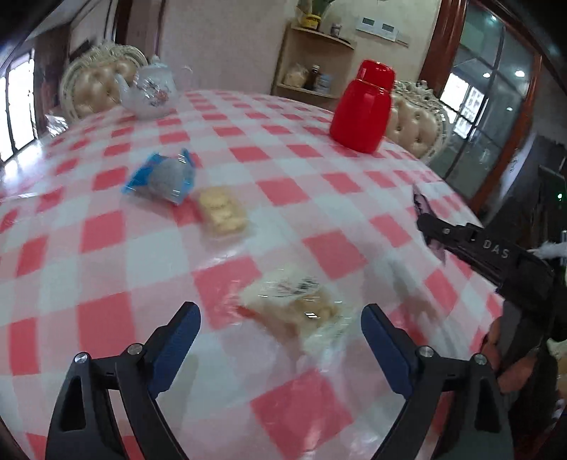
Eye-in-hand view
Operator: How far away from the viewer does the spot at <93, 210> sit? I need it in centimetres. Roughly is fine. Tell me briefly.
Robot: The camera sees the spot at <93, 210> at a depth of 19 cm.
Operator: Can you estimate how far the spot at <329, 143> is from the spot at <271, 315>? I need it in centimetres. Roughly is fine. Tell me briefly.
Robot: The distance separating the spot at <271, 315> and the spot at <329, 143> is roughly 42 cm.
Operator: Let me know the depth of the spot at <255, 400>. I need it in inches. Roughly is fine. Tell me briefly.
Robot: The distance from the camera to the spot at <255, 400> is 5 in.
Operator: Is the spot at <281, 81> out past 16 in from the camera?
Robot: yes
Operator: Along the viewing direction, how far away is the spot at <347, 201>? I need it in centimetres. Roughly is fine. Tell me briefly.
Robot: The spot at <347, 201> is at a depth of 29 cm.
